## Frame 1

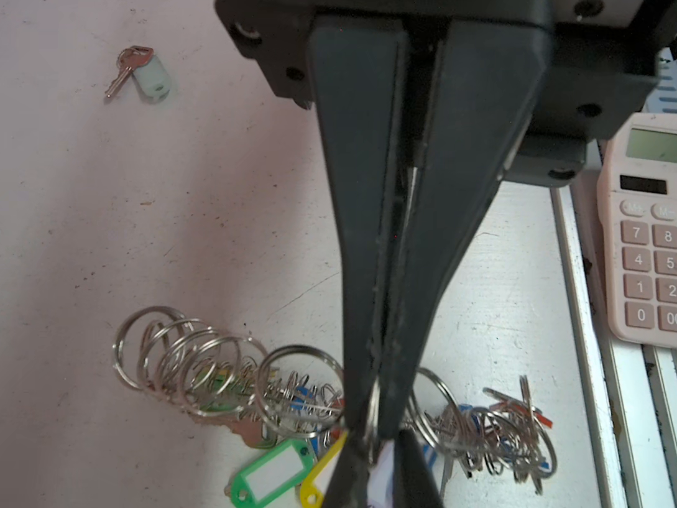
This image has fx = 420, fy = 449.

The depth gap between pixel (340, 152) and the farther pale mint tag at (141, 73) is 25.1 cm.
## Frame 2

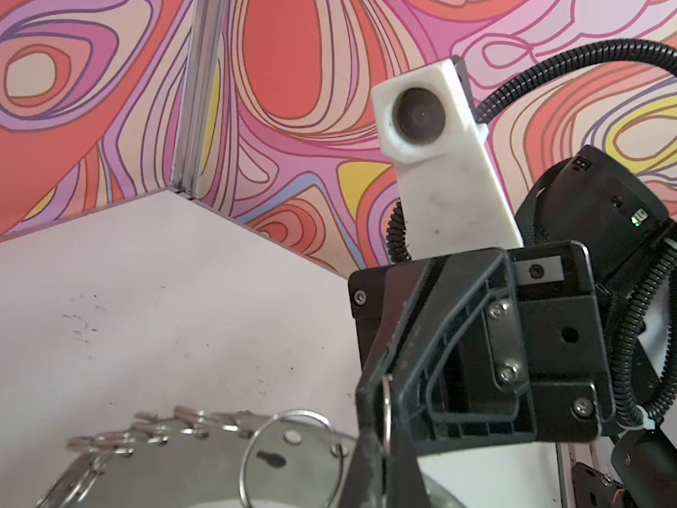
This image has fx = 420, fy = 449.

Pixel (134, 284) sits 55.7 cm from the camera.
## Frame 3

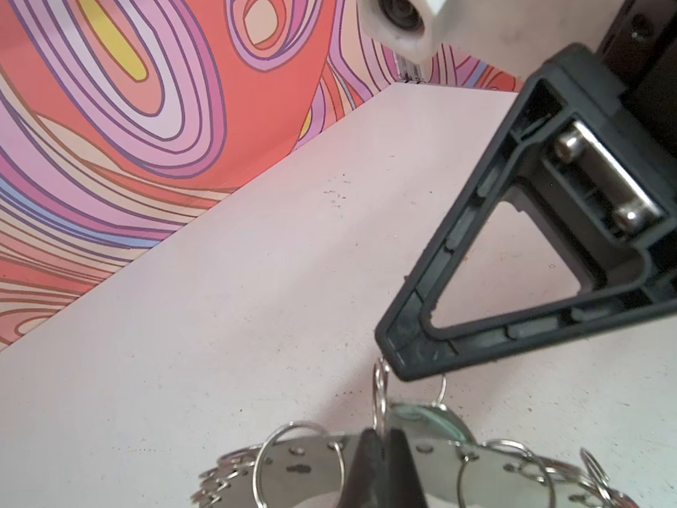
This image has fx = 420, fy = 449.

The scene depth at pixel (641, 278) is 9.2 cm.
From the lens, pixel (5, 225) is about 53.9 cm away.
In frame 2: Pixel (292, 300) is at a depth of 61.6 cm.
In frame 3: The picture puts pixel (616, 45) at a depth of 9.5 cm.
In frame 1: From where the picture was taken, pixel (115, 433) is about 26.4 cm away.
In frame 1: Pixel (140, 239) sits 30.0 cm from the camera.
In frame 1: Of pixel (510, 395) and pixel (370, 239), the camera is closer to pixel (370, 239).
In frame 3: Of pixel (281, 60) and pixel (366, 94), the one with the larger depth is pixel (366, 94).
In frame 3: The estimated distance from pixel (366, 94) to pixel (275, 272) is 45.4 cm.
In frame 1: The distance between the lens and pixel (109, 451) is 26.2 cm.
